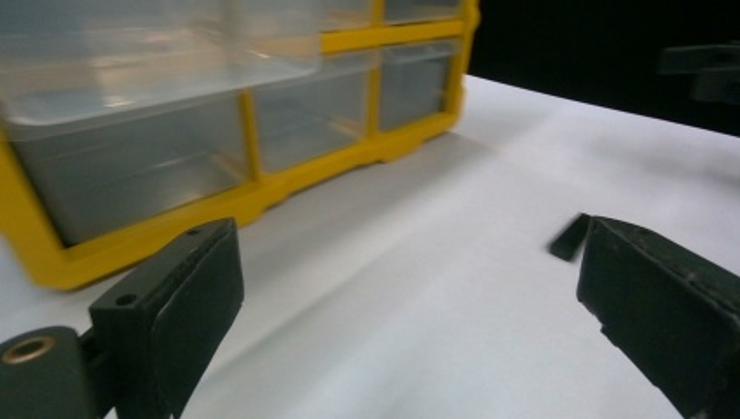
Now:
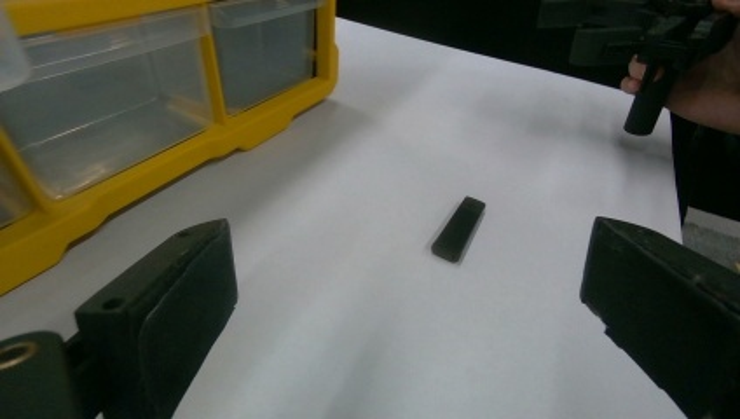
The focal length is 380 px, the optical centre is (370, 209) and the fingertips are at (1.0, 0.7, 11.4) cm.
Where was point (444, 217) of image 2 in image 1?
[560, 226]
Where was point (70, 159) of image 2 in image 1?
[271, 151]
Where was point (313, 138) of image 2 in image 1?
[438, 159]
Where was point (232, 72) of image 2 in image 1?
[385, 100]
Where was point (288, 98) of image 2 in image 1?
[420, 126]
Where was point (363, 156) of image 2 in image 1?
[483, 175]
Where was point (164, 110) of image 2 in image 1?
[327, 127]
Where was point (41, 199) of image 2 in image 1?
[258, 173]
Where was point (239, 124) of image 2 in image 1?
[384, 140]
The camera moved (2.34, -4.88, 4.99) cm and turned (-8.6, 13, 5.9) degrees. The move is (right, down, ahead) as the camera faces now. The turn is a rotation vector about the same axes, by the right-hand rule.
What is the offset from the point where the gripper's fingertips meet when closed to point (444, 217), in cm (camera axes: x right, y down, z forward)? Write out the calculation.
In image 1: (560, 226)
Lens distortion: small
Without the rotation = (560, 226) rotated by (8.6, -13, -5.9) degrees = (461, 156)
Disparity in y = 156 - 217 = -61 px
Pixels from centre = 156 - 209 = -53 px
Depth = (focal length × move down - pixels from centre × move ahead) / disparity = (380 × (-4.88) - (-53) × 4.99) / (-61) = (-1854.4 - (-264.47)) / (-61) = -1589.93 / (-61) = 26.1 cm
Right of the camera = (x - centre x) × depth / focal length = (444 - 370) × 26.1 / 380 = 5.1 cm
Down from the camera = (y - centre y) × depth / focal length = (217 - 209) × 26.1 / 380 = 0.5 cm
Offset = (right, down, depth) - fingertips = (5.1, 0.5, 26.1) - (1.0, 0.7, 11.4) = (4.1, -0.2, 14.7) cm
Between the fingers? no
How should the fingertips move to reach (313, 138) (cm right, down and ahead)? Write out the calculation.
In image 1: (438, 159)
Lens distortion: small
Without the rotation = (438, 159) rotated by (8.6, -13, -5.9) degrees = (343, 98)
Disparity in y = 98 - 138 = -40 px
Pixels from centre = 98 - 209 = -111 px
Depth = (focal length × move down - pixels from centre × move ahead) / disparity = (380 × (-4.88) - (-111) × 4.99) / (-40) = (-1854.4 - (-553.89)) / (-40) = -1300.51 / (-40) = 32.5 cm
Right of the camera = (x - centre x) × depth / focal length = (313 - 370) × 32.5 / 380 = -4.9 cm
Down from the camera = (y - centre y) × depth / focal length = (138 - 209) × 32.5 / 380 = -6.1 cm
Offset = (right, down, depth) - fingertips = (-4.9, -6.1, 32.5) - (1.0, 0.7, 11.4) = (-5.9, -6.8, 21.1) cm
Between the fingers? no
